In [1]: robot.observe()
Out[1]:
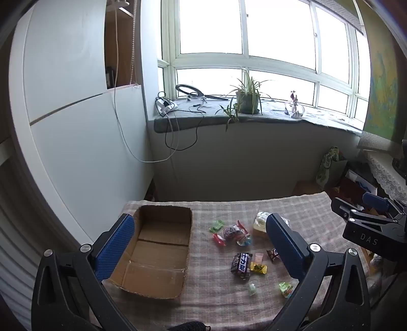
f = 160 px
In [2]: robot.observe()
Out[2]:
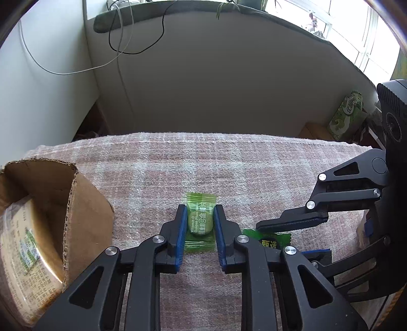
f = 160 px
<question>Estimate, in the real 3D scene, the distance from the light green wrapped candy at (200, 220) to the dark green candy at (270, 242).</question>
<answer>I'd say 6.2 centimetres.</answer>
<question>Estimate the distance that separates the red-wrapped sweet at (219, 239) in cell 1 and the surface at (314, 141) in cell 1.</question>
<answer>Somewhere around 85.9 centimetres.</answer>
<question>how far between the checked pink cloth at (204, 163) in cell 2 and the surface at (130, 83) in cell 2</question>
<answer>It's about 46.4 centimetres.</answer>
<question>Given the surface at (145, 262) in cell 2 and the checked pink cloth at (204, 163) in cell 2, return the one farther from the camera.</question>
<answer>Looks like the checked pink cloth at (204, 163) in cell 2.</answer>
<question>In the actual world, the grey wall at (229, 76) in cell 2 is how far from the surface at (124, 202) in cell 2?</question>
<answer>Estimated: 50.6 centimetres.</answer>
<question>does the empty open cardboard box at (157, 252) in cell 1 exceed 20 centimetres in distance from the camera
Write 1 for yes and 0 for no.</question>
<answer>1</answer>
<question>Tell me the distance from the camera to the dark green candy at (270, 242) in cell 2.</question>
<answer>11.1 centimetres.</answer>
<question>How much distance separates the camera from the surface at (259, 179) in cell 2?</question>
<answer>Approximately 15.2 centimetres.</answer>
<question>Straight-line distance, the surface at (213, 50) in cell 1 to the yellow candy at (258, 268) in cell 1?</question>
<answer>That's roughly 159.5 centimetres.</answer>
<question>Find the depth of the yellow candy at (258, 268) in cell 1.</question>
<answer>It's roughly 31.0 centimetres from the lens.</answer>
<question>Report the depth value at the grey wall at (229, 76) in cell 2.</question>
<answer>45.9 centimetres or so.</answer>
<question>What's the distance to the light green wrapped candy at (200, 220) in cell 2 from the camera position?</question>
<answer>About 11.5 centimetres from the camera.</answer>
